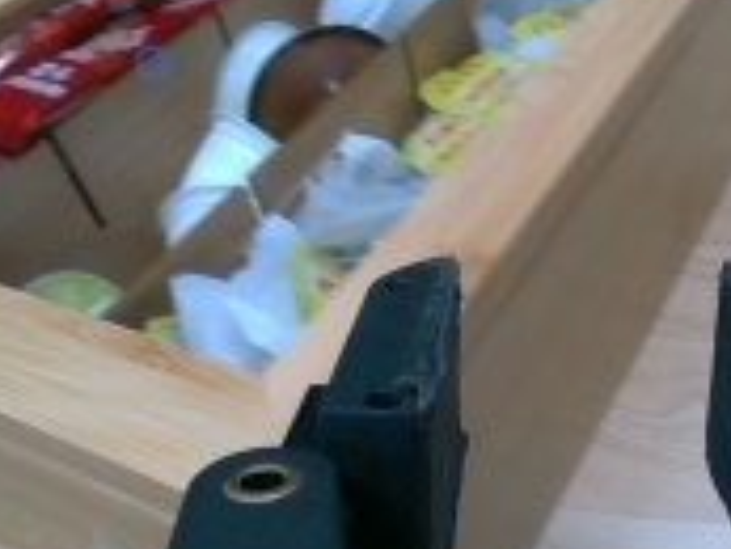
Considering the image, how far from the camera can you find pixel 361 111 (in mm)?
251

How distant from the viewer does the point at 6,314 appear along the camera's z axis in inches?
7.28

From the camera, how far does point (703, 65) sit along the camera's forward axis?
0.798ft

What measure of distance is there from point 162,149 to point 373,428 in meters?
0.234

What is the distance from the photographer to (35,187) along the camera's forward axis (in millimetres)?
264

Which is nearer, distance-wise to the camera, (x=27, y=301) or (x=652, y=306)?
(x=27, y=301)

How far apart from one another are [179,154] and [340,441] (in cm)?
23.6

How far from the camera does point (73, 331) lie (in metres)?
0.177

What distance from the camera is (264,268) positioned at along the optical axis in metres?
0.202

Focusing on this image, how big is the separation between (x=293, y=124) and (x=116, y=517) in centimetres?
13.5

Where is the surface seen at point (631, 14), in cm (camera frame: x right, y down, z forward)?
(6.5, -6.4, 22.0)

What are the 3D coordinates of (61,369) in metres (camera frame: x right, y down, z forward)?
(-0.052, 0.017, 0.171)

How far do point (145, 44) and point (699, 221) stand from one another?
0.175 m

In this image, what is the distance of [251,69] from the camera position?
0.301m

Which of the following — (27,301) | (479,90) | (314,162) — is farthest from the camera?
(479,90)

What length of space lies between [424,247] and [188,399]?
49mm

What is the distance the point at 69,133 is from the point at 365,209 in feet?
0.325

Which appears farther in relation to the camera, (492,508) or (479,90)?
(479,90)

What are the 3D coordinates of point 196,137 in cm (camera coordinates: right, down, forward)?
(-5.2, -4.3, 30.4)

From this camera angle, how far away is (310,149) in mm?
237

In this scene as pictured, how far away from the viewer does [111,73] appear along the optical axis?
277 millimetres

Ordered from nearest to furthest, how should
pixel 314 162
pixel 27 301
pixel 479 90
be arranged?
pixel 27 301 → pixel 314 162 → pixel 479 90

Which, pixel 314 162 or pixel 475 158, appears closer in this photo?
pixel 475 158
